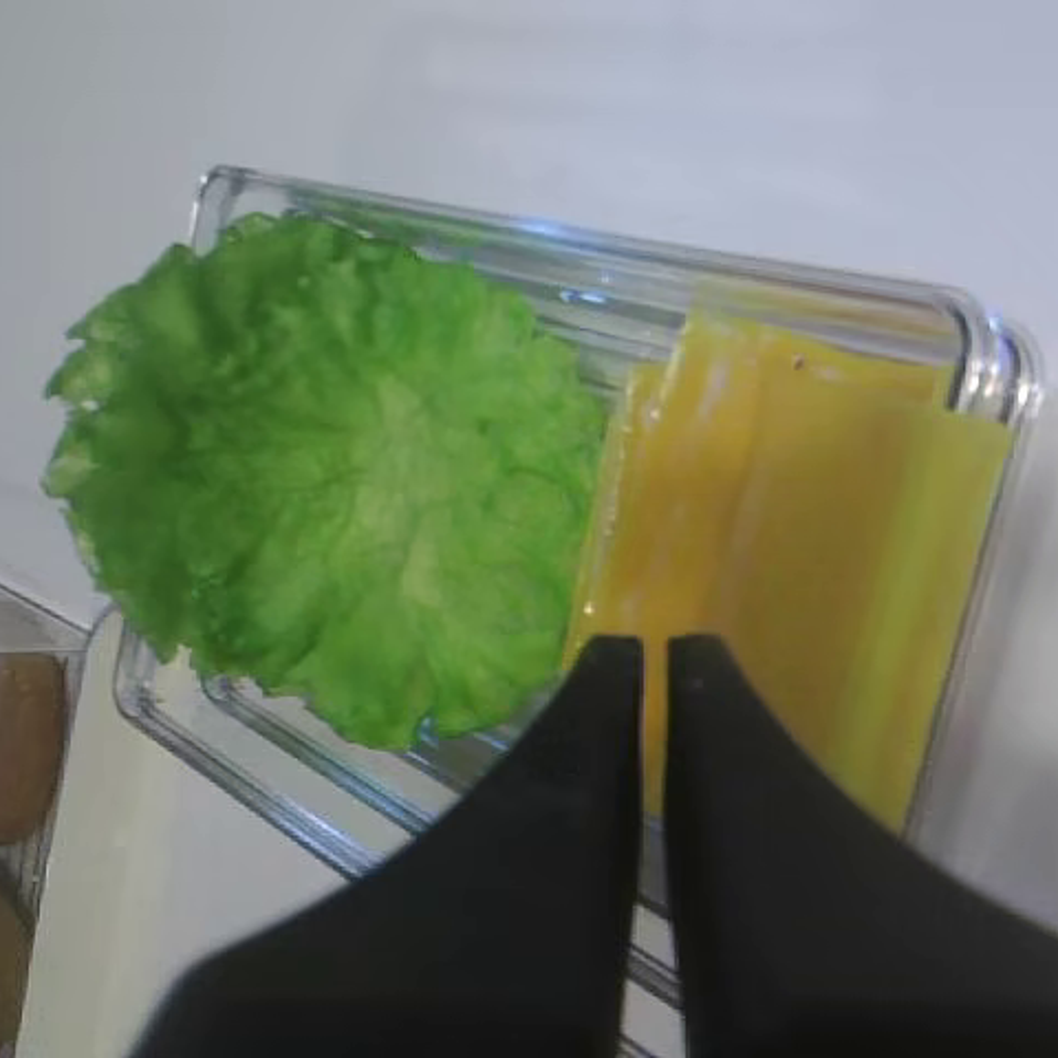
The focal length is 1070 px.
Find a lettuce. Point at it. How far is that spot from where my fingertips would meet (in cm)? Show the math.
Where the fingertips would meet: pixel (654, 792), depth ~ 11.9 cm
Lettuce: pixel (325, 463), depth ~ 26.9 cm
Forward = object depth - fingertip depth = 26.9 - 11.9 = 15.0 cm
Right of the fingertips ~ -8.2 cm
Down from the fingertips ~ -4.1 cm
Distance = sqrt(forward**2 + right**2 + down**2) = sqrt(15.0**2 + (-8.2)**2 + (-4.1)**2) = 17.6 cm
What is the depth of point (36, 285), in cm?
44.7
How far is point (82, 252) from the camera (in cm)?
42.6
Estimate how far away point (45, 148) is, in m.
0.447
